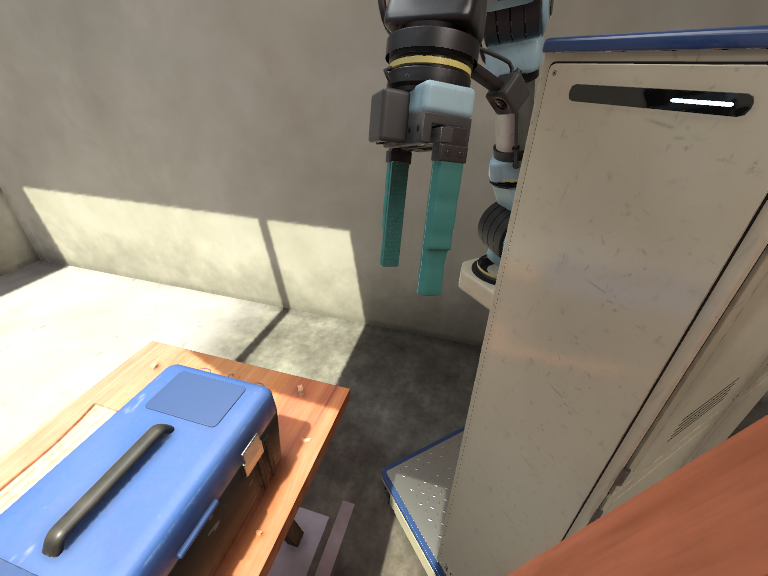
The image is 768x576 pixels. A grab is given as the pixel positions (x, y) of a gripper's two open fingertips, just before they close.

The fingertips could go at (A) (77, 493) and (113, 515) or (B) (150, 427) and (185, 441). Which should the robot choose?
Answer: A

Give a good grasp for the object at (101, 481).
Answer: [[97, 472], [138, 486]]

